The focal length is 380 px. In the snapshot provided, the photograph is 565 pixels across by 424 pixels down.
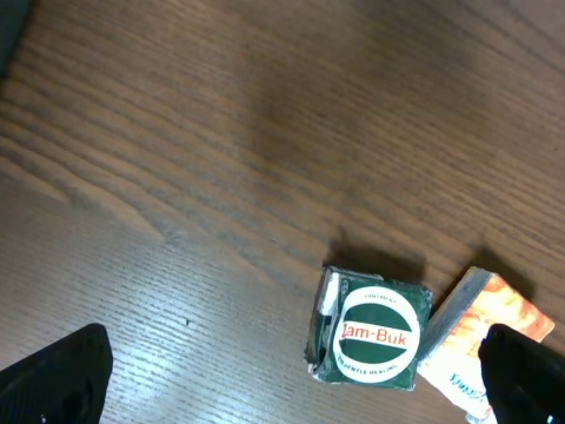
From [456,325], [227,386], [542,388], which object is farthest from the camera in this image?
[227,386]

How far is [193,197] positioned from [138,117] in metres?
0.058

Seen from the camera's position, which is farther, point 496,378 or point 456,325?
point 456,325

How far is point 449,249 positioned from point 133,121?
0.695ft

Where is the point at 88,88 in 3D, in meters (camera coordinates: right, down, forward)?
(-0.114, -0.073, 0.228)

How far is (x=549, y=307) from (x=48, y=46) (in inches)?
13.99

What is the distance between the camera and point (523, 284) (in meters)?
0.248

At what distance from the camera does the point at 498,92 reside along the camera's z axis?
0.242 meters

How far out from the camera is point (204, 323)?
23.7cm

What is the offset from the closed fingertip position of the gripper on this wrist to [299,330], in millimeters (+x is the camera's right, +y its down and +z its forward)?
(9, 41, 146)

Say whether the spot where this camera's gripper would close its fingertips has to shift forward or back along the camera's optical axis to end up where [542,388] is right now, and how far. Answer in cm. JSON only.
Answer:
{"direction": "back", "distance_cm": 2.6}

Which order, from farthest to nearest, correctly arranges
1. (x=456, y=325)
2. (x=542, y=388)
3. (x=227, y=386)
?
(x=227, y=386)
(x=456, y=325)
(x=542, y=388)

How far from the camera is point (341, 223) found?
0.239 meters

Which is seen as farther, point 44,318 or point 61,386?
point 44,318

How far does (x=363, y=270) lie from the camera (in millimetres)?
241

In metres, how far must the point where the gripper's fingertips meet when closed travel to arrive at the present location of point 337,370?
0.133

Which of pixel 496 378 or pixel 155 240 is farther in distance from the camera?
pixel 155 240

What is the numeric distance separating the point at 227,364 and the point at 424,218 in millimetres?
155

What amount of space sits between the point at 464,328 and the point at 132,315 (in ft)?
0.647

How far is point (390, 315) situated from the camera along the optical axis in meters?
0.214

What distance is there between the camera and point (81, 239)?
0.758 feet

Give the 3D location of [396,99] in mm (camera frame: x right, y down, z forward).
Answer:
(71, -71, 238)

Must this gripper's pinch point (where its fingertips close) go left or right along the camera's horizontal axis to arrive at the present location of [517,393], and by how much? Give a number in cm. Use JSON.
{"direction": "right", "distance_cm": 4.7}

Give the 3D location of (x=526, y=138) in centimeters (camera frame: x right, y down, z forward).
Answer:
(16.0, -4.8, 24.4)

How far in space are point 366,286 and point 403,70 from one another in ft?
0.447

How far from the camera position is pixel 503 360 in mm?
82

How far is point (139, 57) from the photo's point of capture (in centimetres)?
22.8
